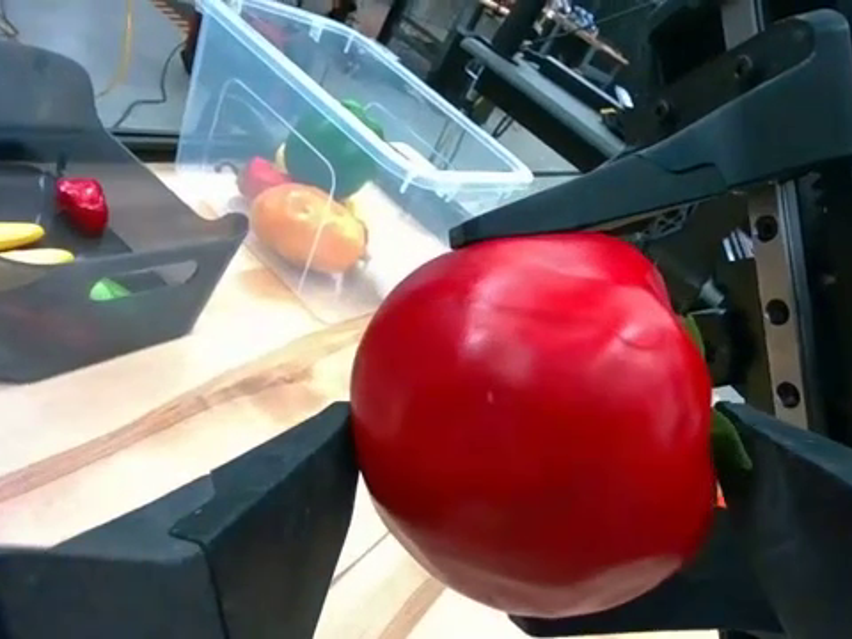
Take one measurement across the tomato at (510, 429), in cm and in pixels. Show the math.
Actual size ≈ 5.5 cm
Edge pixels: (355, 443), (708, 412)
Size in pixels = √((708 - 355)² + (443 - 412)²) = 354 px
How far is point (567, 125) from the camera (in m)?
0.927
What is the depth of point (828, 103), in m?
0.105
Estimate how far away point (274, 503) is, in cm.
7.2
